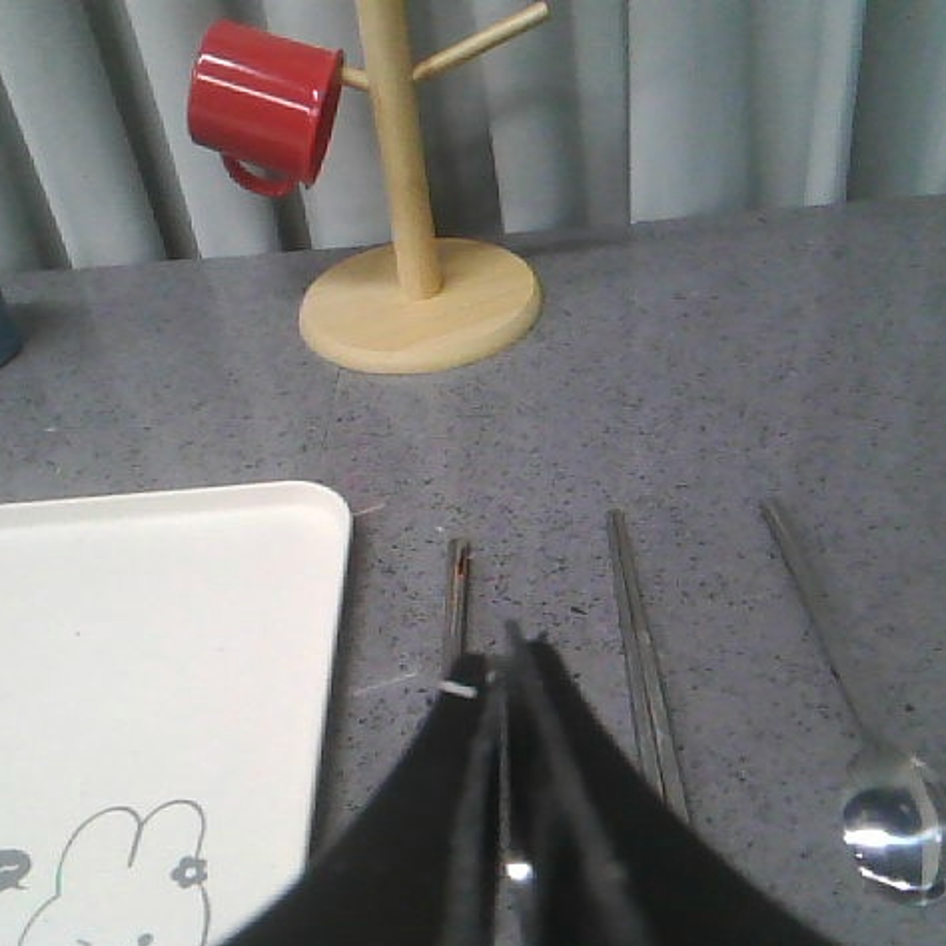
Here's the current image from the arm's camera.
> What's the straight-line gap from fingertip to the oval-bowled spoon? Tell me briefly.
The oval-bowled spoon is located 25.4 cm from the end effector's fingertips.
